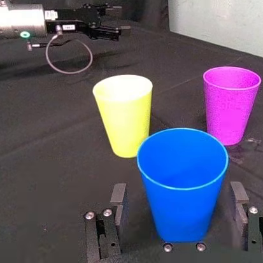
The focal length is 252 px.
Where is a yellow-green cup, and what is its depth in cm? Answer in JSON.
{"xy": [123, 113], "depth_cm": 25.1}
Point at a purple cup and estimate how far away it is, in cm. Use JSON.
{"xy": [230, 104], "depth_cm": 27.1}
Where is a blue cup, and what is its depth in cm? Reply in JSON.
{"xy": [183, 180], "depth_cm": 22.6}
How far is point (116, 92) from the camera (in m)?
0.297
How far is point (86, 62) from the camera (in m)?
0.571
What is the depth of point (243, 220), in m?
0.149
